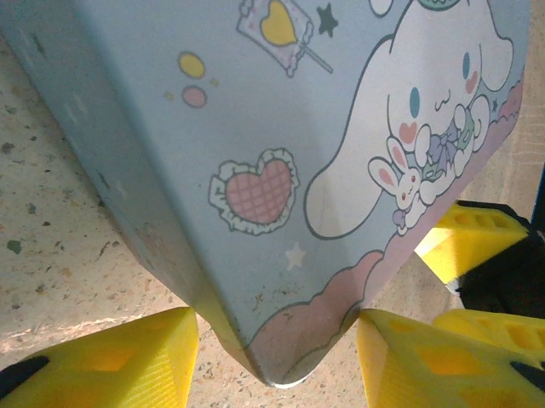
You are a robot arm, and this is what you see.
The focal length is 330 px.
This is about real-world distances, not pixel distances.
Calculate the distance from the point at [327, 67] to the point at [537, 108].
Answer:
~57.1 cm
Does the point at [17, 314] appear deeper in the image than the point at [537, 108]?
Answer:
No
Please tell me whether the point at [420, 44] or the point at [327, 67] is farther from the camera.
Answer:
The point at [420, 44]
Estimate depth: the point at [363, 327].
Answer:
~8.7 cm
